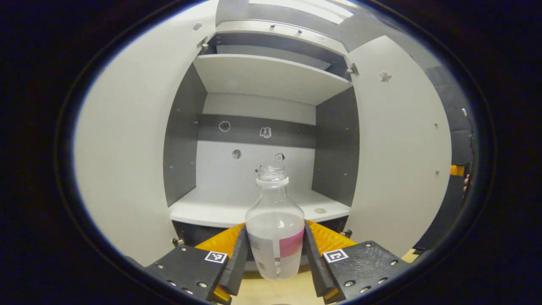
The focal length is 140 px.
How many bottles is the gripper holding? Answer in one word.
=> One
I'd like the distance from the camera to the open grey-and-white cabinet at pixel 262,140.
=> 0.552 m.
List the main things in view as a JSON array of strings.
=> ["clear bottle", "open cabinet", "gripper fingers"]
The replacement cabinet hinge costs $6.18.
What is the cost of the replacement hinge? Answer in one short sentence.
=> The replacement hinge costs $6.18.
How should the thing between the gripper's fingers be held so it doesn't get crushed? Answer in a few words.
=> Gently, around its middle, kept upright
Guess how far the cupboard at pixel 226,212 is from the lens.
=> 0.304 m.
